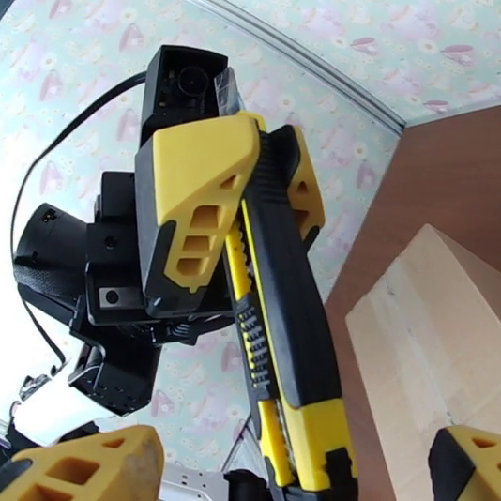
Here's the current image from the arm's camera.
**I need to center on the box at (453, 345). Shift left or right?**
right

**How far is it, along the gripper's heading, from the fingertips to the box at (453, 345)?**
approximately 0.140 m

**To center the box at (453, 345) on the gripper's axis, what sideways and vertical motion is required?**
right 0.104 m, then down 0.098 m

